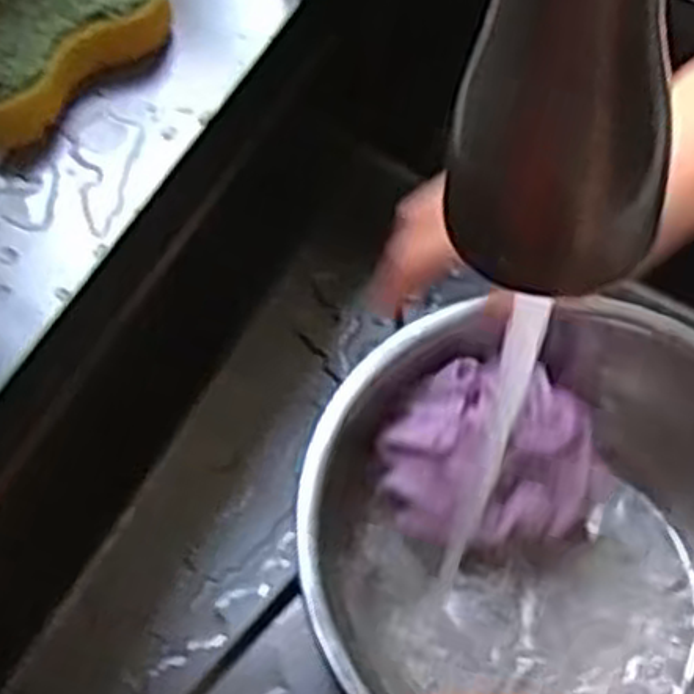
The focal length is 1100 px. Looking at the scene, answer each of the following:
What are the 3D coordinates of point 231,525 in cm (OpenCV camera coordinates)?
(-6.5, 9.9, 61.5)

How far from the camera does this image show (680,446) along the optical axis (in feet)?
2.04

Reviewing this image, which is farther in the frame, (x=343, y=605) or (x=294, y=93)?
(x=294, y=93)

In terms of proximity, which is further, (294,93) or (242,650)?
(294,93)

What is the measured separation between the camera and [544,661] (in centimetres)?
59.2

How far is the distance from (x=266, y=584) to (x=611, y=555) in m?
0.19

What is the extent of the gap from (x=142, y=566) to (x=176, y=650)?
0.05 m

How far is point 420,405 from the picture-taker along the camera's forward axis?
574 millimetres

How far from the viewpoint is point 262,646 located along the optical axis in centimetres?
59.2

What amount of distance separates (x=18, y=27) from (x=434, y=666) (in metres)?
0.38

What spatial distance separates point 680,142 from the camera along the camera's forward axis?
374mm

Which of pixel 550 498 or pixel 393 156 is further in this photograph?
pixel 393 156

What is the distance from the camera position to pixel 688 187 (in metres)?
0.38

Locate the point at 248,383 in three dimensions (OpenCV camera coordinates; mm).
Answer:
(-58, 22, 647)

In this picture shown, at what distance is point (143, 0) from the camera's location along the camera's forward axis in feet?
1.53

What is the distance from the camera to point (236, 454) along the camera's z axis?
0.63 meters

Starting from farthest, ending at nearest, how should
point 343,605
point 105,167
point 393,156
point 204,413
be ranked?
point 393,156
point 204,413
point 343,605
point 105,167

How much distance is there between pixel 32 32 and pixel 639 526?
1.360 ft

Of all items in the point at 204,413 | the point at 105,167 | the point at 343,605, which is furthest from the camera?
the point at 204,413

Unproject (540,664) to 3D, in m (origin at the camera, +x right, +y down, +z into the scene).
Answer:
(0.100, 0.165, 0.590)

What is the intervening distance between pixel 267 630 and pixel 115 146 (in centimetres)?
27.7

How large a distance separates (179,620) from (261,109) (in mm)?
309

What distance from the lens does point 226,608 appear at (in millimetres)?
594
